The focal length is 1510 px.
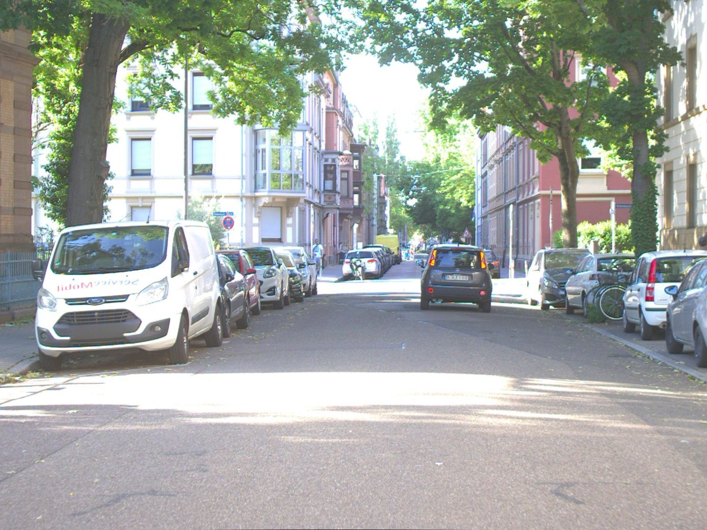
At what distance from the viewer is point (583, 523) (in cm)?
837

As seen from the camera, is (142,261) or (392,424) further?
(142,261)

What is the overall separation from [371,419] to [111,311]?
7.25 meters

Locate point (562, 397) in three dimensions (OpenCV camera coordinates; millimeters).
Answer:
(2110, 1325, 15317)

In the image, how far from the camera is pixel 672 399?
15.7 metres

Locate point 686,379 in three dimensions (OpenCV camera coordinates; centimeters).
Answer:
(403, 137, 1837)

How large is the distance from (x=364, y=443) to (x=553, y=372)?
7.20 meters

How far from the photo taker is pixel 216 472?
10.0 m

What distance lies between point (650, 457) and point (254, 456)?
2.88 meters

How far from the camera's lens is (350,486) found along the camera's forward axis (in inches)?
371

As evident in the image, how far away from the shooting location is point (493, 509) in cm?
866

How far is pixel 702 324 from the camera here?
20.7m

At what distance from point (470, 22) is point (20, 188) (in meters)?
13.6

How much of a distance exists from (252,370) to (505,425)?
642 centimetres

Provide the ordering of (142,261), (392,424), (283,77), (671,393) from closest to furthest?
1. (392,424)
2. (671,393)
3. (142,261)
4. (283,77)

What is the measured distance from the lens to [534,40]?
41833 millimetres

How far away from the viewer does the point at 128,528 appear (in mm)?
8090

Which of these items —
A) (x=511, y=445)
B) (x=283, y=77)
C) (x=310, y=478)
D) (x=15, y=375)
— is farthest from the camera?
(x=283, y=77)

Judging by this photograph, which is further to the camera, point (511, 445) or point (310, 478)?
point (511, 445)

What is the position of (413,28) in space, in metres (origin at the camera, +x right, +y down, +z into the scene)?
(1.83, -7.13, 45.82)

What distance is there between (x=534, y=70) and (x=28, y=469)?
107 feet

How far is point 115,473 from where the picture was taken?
33.0ft
